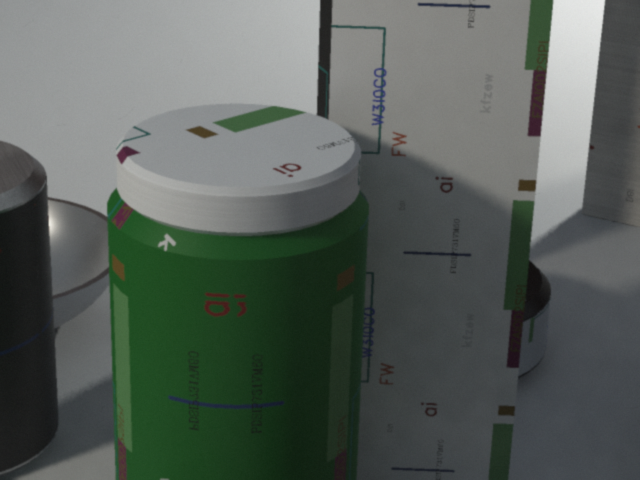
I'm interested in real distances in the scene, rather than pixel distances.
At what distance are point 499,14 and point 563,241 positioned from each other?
0.982ft

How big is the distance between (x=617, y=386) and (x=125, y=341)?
0.25 m

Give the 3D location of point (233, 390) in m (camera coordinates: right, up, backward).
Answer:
(-0.025, -0.044, -0.447)

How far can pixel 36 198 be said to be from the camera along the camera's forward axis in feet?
1.73

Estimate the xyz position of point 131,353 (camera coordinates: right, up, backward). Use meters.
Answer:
(-0.057, -0.034, -0.459)

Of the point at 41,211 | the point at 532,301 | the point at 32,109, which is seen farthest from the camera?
the point at 32,109

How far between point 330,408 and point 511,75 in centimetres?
12.0

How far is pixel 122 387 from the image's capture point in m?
0.47

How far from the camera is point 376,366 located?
530 mm

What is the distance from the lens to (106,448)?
577 mm

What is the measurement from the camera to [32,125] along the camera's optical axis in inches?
34.93

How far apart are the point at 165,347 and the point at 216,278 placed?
0.098 feet

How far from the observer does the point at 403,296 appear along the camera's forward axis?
519mm

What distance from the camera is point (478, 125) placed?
0.49 meters

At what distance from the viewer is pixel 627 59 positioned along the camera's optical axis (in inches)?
29.48

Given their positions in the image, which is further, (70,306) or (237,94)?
(237,94)

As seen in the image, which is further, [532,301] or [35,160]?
[532,301]

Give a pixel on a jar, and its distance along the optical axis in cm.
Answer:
(237, 296), 43.5 cm
